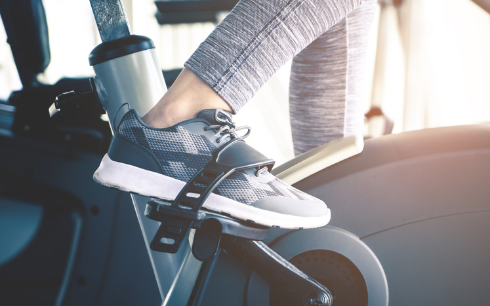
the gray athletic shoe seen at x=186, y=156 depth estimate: 41.7 centimeters.
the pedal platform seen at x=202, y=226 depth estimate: 39.2 centimeters.
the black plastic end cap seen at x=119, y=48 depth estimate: 46.9 centimeters.
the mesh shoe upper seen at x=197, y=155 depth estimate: 41.8 centimeters.
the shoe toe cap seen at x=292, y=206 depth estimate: 40.7 centimeters.
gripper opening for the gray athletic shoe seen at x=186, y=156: 10.6 centimeters.
